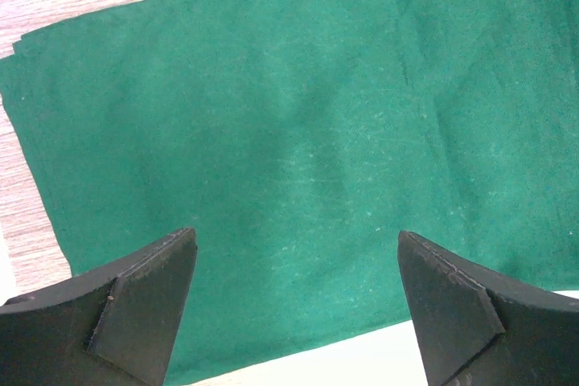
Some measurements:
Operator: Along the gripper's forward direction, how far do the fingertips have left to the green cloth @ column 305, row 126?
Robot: 12.4 centimeters
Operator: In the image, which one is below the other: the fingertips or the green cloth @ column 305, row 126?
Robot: the fingertips
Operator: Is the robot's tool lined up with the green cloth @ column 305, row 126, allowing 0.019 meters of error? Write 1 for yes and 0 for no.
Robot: 0
